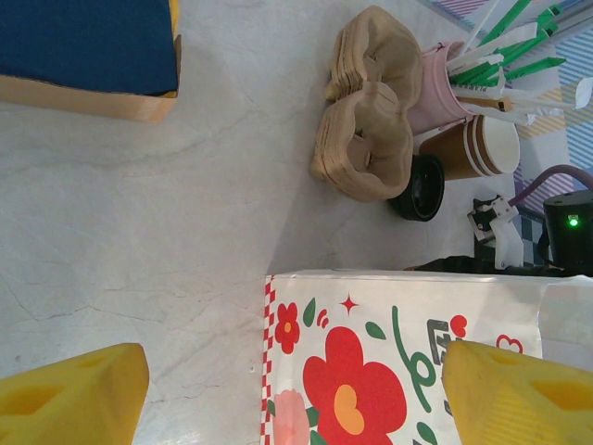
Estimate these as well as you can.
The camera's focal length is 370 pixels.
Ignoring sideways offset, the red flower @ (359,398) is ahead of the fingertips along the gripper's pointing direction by 10.6 centimeters.
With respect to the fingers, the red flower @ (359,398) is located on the right.
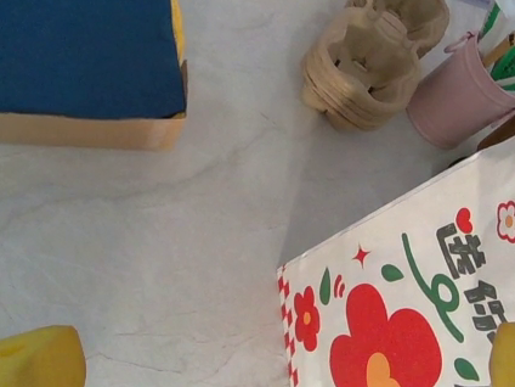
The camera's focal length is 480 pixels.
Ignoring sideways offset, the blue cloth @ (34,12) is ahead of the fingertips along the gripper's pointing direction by 32.8 centimeters.
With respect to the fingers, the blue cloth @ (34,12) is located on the left.
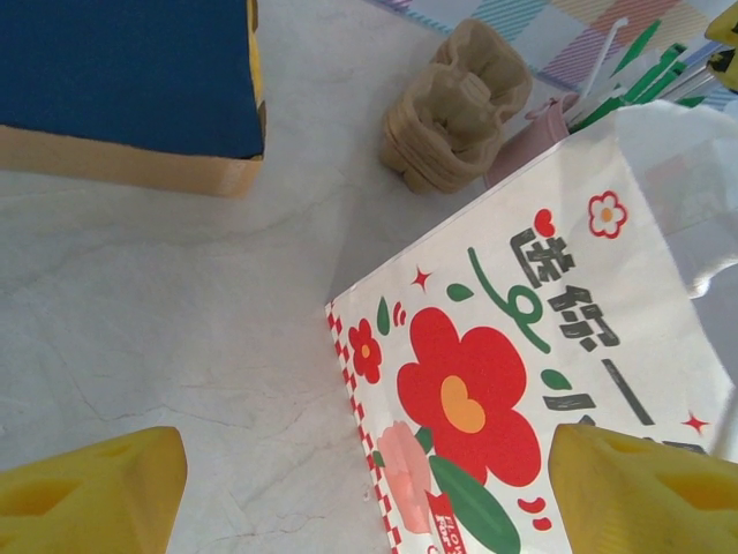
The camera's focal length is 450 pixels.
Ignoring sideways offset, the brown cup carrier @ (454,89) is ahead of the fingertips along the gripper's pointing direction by 41.1 centimeters.
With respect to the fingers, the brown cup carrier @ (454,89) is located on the right.
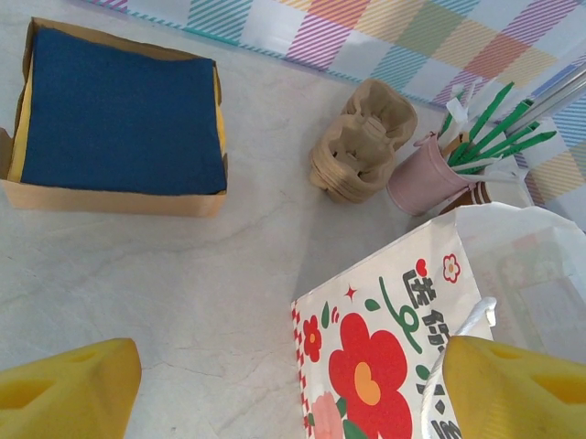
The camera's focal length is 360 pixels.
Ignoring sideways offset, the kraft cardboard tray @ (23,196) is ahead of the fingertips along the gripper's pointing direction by 24.5 centimeters.
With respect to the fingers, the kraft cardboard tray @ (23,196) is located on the left.
